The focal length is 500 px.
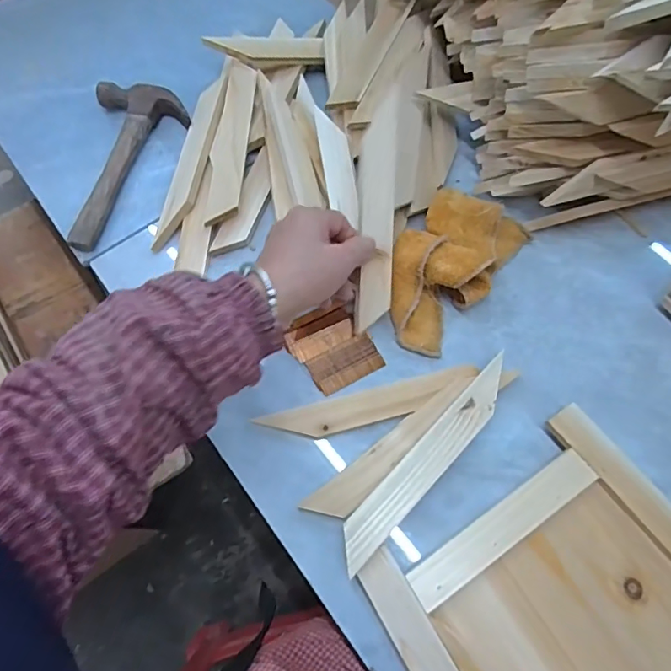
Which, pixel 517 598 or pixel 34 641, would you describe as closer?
pixel 34 641

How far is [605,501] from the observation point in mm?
358

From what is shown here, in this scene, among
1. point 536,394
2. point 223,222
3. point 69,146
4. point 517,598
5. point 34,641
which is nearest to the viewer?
point 34,641

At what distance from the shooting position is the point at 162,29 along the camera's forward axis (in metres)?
0.579

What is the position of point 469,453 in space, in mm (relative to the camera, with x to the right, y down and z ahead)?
(106, 93, 391)

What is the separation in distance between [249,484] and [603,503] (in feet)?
0.854

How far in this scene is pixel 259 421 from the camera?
1.282 feet

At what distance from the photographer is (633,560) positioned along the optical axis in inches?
13.66

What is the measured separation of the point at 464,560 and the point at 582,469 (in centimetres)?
11.1

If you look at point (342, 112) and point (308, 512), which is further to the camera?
point (342, 112)

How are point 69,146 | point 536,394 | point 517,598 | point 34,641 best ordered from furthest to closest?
point 69,146, point 536,394, point 517,598, point 34,641

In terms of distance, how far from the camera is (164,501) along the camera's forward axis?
1.027m

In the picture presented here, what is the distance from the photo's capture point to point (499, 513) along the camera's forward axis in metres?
0.356

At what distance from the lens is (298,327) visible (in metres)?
0.425

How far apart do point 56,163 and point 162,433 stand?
0.368 metres

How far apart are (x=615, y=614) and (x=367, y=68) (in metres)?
0.510

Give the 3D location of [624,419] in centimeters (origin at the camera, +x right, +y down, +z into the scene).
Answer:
(23.3, 6.8, 40.0)

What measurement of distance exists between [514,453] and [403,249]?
7.35 inches

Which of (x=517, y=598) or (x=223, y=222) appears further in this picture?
(x=223, y=222)

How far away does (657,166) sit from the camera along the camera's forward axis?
0.421 metres

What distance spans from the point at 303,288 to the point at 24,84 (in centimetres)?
44.8

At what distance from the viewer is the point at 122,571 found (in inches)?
38.57

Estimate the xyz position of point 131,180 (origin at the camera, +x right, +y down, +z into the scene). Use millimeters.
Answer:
(-202, -153, 490)
